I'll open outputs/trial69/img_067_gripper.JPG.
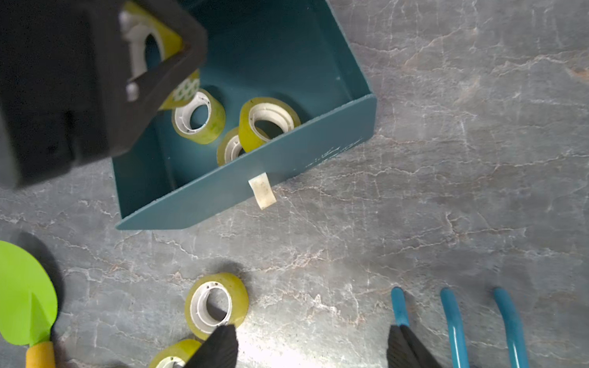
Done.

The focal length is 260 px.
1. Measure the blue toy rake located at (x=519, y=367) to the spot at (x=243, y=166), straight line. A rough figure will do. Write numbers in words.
one hundred ninety-six millimetres
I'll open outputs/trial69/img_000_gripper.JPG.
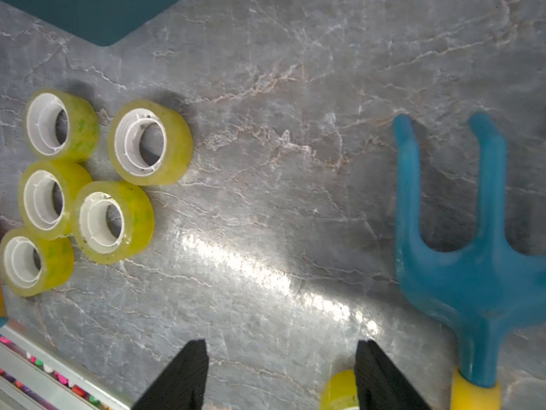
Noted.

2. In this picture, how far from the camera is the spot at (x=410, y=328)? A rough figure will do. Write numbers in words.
one hundred thirty-six millimetres
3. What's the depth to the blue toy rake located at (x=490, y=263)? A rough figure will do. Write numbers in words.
one hundred six millimetres
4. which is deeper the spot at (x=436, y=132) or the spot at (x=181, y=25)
the spot at (x=181, y=25)
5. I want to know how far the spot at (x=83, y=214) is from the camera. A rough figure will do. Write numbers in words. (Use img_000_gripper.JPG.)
one hundred sixty-seven millimetres
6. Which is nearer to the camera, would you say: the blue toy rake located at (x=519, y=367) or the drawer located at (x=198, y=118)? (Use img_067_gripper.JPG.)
the blue toy rake
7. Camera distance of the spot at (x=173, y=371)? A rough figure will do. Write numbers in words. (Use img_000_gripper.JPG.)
seventy-seven millimetres
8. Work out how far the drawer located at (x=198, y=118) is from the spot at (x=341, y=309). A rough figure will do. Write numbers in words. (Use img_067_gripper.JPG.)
two hundred millimetres
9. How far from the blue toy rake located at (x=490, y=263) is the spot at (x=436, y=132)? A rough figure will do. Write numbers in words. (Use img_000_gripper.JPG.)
sixty millimetres
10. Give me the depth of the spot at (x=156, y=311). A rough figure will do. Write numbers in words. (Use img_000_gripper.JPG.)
one hundred seventy-nine millimetres
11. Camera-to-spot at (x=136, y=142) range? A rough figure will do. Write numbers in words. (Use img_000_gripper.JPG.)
one hundred sixty-five millimetres
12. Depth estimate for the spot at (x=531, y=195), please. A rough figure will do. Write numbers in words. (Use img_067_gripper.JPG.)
one hundred seventy-three millimetres
